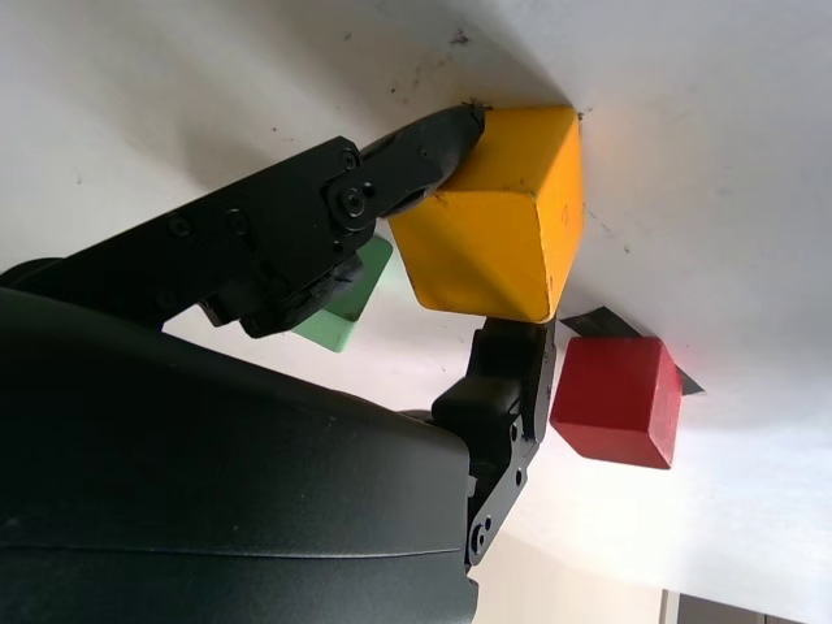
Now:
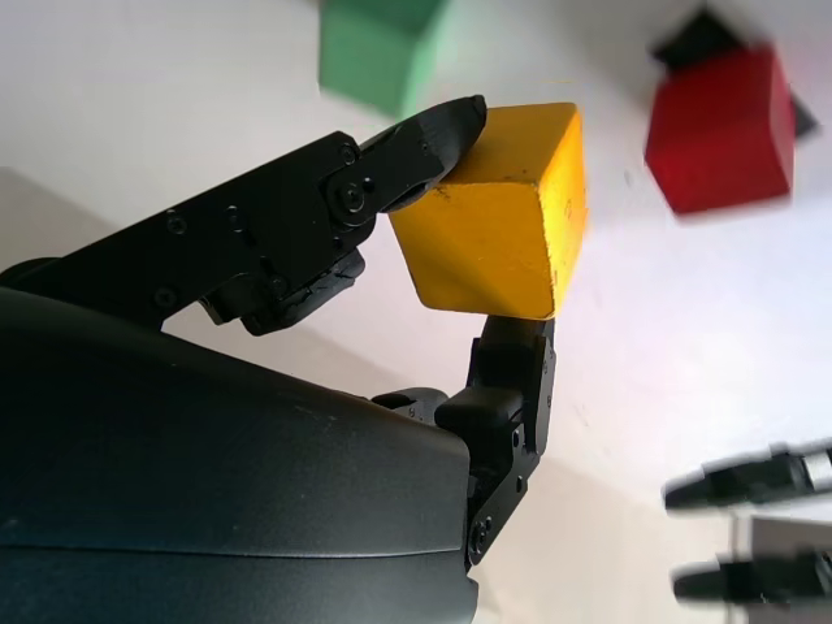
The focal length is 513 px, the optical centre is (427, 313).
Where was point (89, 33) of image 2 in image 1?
[46, 196]
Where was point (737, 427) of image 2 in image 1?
[657, 538]
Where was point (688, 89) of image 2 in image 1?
[592, 365]
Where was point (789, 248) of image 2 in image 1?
[688, 448]
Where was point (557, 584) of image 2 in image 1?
out of view
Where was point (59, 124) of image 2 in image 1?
[11, 239]
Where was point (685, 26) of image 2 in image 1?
[591, 315]
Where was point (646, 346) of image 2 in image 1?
[573, 479]
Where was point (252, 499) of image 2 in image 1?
on the gripper
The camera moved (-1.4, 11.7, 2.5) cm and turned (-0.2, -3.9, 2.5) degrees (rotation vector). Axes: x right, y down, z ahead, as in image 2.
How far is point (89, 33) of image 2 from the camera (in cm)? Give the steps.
Same point in image 1: (46, 196)
Lens distortion: small
With the camera's turn undone = (46, 196) rotated by (0.2, 3.9, -2.5) degrees = (93, 215)
Parallax in y = 215 - 33 = 182 px
Pixels from centre = 215 - 313 = -98 px
Depth = (focal length × move down - pixels from centre × move ahead) / parallax = (513 × 11.7 - (-98) × 2.5) / 182 = (6002.1 - (-245)) / 182 = 6247.1 / 182 = 34.3 cm
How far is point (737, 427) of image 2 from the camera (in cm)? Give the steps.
Same point in image 1: (657, 538)
Lens distortion: small
With the camera's turn undone = (657, 538) rotated by (0.2, 3.9, -2.5) degrees = (710, 532)
Parallax in y = 532 - 427 = 105 px
Pixels from centre = 532 - 313 = 219 px
Depth = (focal length × move down - pixels from centre × move ahead) / parallax = (513 × 11.7 - 219 × 2.5) / 105 = (6002.1 - 547.5) / 105 = 5454.6 / 105 = 51.9 cm
